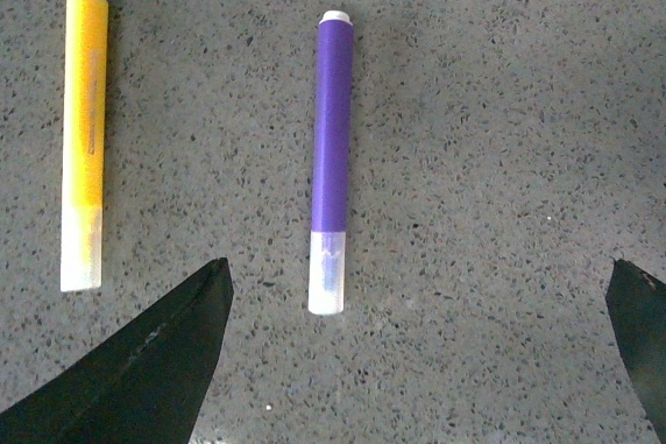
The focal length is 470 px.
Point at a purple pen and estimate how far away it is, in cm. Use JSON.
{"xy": [334, 28], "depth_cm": 20.4}
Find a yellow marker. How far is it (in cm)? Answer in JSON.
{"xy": [86, 28], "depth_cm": 19.8}
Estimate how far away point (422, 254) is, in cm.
21.1
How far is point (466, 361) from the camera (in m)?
0.208
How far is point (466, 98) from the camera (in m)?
0.217
